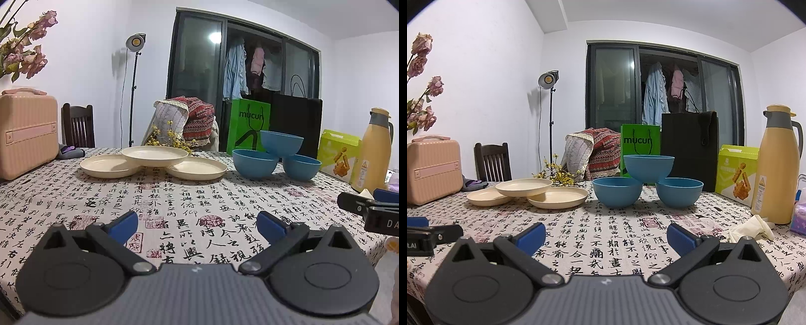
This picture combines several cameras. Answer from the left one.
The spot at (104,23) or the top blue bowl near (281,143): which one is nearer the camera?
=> the top blue bowl near (281,143)
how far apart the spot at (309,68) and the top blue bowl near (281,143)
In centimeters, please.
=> ~293.4 cm
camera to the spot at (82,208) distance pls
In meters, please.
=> ~0.293 m
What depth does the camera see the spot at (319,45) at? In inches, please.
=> ~87.4 in
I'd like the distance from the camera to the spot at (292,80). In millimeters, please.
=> ~2437 mm
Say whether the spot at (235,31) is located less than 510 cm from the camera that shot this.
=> yes
